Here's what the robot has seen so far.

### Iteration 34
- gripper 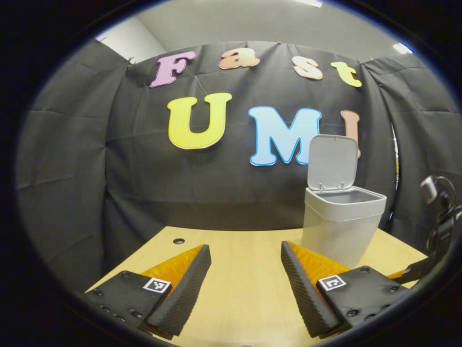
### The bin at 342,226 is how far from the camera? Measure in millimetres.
291


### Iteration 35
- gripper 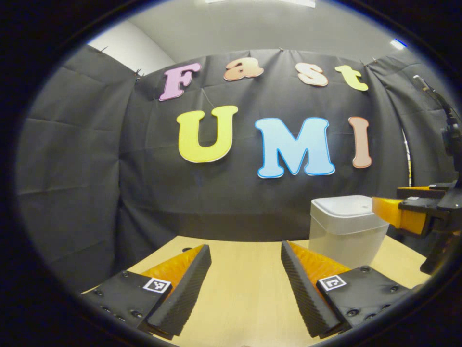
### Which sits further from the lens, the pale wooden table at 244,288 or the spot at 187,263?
pale wooden table at 244,288

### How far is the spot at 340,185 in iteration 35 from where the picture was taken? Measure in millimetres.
637

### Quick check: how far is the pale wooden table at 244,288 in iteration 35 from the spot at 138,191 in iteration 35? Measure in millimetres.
847

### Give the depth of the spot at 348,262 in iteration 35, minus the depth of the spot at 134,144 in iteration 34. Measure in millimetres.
-510

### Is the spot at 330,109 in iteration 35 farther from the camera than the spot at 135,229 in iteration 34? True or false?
False.

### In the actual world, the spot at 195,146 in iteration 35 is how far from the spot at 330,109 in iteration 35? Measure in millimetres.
768

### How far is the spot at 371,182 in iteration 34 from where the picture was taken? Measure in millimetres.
671

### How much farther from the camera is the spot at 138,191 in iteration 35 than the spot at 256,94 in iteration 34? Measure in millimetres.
149

